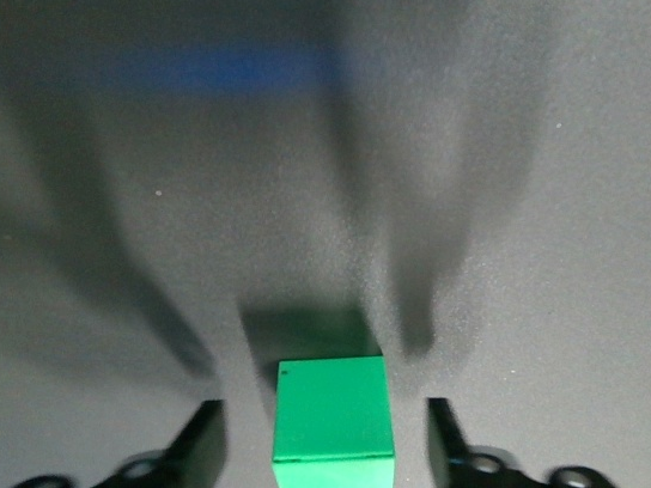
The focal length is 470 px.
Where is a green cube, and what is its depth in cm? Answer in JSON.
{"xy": [333, 438], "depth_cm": 13.2}
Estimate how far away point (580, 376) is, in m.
0.167
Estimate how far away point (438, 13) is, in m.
0.081
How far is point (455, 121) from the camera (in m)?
0.096
